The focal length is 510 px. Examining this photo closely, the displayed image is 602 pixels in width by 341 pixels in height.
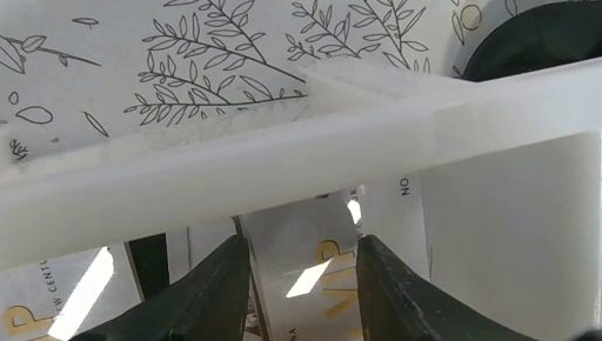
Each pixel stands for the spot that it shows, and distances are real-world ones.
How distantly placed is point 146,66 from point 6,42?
3.4 cm

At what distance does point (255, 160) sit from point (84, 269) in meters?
0.093

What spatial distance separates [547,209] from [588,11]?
0.070 metres

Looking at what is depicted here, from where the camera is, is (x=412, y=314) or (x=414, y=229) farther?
(x=414, y=229)

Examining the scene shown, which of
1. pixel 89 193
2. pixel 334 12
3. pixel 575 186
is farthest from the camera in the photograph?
pixel 334 12

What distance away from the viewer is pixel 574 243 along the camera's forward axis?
0.088 metres

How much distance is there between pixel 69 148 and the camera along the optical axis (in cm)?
13.8

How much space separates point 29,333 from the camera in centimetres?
14.1

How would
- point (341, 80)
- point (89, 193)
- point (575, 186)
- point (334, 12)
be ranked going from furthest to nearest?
1. point (334, 12)
2. point (341, 80)
3. point (575, 186)
4. point (89, 193)

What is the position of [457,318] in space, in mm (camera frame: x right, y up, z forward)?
(26, -25, 84)

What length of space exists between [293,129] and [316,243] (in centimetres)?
9.1

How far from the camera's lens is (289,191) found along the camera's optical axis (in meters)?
0.071

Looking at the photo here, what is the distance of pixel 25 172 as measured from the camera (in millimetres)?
129

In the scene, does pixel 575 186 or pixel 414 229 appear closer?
pixel 575 186

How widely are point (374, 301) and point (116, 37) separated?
9.3 centimetres

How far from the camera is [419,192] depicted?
15.7cm

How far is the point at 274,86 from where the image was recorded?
14.6 centimetres

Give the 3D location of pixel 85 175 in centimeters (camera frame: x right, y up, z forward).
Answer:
(-2.8, -0.1, 6.6)

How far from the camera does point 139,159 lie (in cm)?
6.8

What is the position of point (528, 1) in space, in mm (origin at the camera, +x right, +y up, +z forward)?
(71, 52, 158)

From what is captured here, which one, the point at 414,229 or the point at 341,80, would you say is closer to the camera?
the point at 341,80

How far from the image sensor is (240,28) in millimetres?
140
